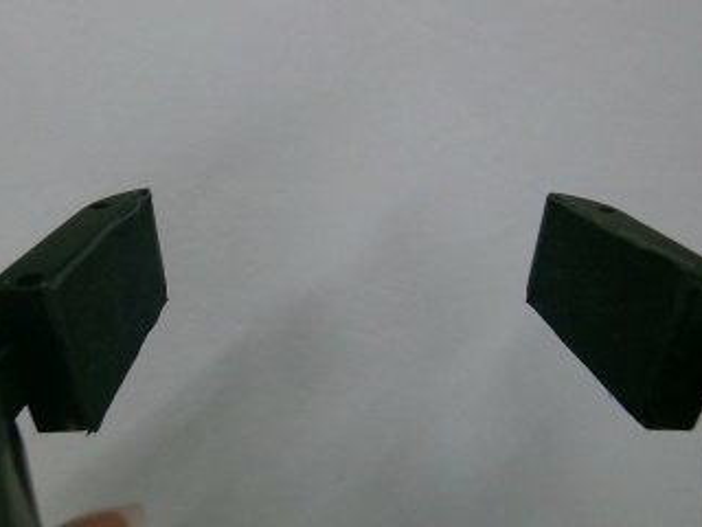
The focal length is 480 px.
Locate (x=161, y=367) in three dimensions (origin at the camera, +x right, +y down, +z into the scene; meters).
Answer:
(-0.056, 0.031, 0.137)

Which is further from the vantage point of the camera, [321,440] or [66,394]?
[321,440]

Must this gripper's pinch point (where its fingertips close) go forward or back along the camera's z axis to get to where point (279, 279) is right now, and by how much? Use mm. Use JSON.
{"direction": "forward", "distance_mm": 44}

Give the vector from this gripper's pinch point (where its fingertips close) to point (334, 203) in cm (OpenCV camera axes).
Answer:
(-0.4, -1.6, 5.8)

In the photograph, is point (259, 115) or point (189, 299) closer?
point (189, 299)

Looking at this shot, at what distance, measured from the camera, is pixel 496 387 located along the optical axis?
14.5cm

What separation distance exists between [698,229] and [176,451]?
0.19m

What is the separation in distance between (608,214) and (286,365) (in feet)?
0.31

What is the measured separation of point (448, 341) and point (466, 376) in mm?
12

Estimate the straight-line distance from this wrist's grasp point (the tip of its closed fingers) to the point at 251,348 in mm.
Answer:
54

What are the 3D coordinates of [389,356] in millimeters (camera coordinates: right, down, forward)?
(11, 28, 146)

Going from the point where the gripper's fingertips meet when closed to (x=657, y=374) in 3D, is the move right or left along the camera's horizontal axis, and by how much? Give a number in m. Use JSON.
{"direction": "right", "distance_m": 0.048}

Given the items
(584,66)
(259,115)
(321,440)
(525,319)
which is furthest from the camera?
(584,66)

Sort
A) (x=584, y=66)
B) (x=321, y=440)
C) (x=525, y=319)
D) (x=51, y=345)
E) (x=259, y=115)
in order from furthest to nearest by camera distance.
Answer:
(x=584, y=66) > (x=259, y=115) > (x=525, y=319) > (x=321, y=440) > (x=51, y=345)

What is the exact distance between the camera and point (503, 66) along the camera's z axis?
19.8 cm

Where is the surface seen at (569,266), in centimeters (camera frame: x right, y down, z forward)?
(4.0, 0.1, 9.1)

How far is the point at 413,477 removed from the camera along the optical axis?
5.22 inches

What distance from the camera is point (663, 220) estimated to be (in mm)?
175

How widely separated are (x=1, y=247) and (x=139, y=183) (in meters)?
0.05

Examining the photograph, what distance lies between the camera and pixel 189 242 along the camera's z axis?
154mm

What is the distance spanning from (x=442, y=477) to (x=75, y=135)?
6.61 inches

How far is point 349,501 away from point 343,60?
160 millimetres

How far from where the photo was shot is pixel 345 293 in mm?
152

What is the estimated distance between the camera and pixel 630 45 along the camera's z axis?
20.9cm

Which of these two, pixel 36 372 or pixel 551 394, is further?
pixel 551 394

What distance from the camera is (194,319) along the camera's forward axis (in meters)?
0.14

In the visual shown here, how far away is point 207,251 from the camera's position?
154 millimetres
